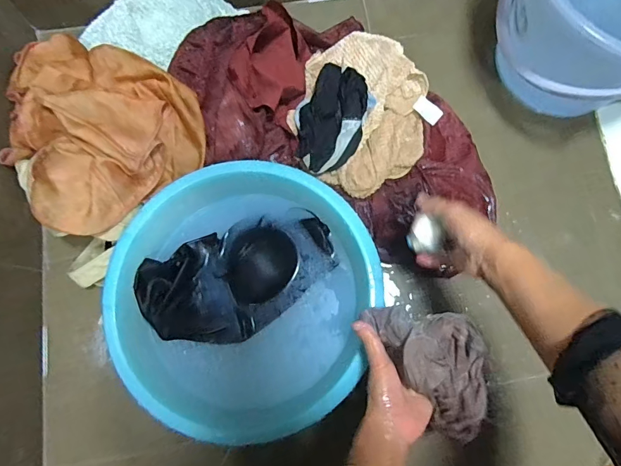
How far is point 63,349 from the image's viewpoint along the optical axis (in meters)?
0.609

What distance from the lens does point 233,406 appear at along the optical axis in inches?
19.80

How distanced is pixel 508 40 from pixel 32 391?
2.833 feet

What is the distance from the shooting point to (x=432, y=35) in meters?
0.717

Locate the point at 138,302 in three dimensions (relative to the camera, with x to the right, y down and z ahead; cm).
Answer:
(-22.1, 9.0, 52.5)

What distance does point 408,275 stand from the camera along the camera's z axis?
2.031ft

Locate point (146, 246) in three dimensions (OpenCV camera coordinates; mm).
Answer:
(-215, 18, 534)

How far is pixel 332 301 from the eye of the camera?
55.0cm

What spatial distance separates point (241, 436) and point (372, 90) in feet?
1.673

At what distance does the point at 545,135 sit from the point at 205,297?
23.81 inches

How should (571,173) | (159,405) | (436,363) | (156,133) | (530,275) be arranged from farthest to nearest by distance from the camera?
(571,173), (156,133), (159,405), (436,363), (530,275)

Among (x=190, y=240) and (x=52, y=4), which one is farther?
(x=52, y=4)

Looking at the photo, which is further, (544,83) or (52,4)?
(52,4)

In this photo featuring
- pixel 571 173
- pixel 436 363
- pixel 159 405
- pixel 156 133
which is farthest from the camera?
pixel 571 173

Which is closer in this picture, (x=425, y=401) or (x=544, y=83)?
(x=425, y=401)

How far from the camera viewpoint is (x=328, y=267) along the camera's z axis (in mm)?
562

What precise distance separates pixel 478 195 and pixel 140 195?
0.512 metres

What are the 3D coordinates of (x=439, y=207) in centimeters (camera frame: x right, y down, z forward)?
(15.1, -3.0, 46.5)

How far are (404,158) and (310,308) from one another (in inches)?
10.75

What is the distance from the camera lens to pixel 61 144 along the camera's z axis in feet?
1.658

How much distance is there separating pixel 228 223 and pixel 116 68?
0.249 metres

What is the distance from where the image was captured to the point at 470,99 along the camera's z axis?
698 millimetres

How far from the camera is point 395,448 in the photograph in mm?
400
